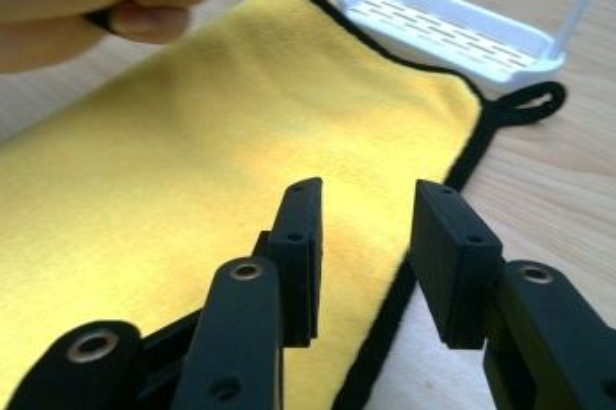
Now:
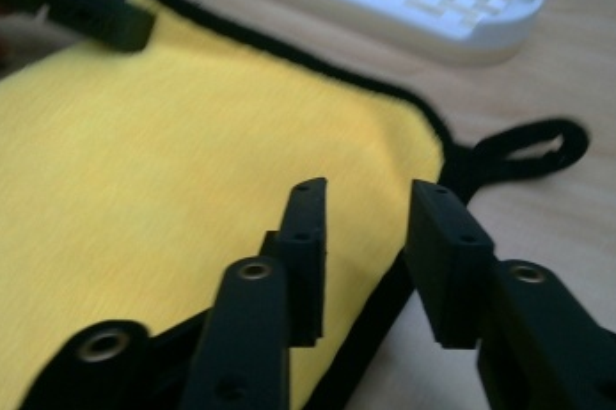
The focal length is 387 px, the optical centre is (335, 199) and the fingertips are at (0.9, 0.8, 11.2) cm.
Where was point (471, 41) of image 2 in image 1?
[508, 83]
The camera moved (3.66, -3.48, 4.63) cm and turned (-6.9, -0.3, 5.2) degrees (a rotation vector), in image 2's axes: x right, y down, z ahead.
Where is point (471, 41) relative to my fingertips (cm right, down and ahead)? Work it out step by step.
Same point in image 1: (508, 83)
Lens distortion: small
With the camera's turn undone = (508, 83) rotated by (6.9, 0.3, -5.2) degrees = (505, 13)
Parallax in x = 505 - 471 = 34 px
Pixels from centre = 505 - 335 = 170 px
Depth = (focal length * move right - pixels from centre * move ahead) / parallax = (387 * 3.66 - 170 * 4.63) / 34 = (1416.42 - 787.1) / 34 = 629.32 / 34 = 18.5 cm
Right of the camera = (x - centre x) * depth / focal length = (471 - 335) * 18.5 / 387 = 6.5 cm
Down from the camera = (y - centre y) * depth / focal length = (41 - 199) * 18.5 / 387 = -7.6 cm
From the fingertips = (right, down, depth) - fingertips = (6.5, -7.6, 18.5) - (0.9, 0.8, 11.2) = (5.6, -8.4, 7.3) cm
Is that point where the fingertips would close? no
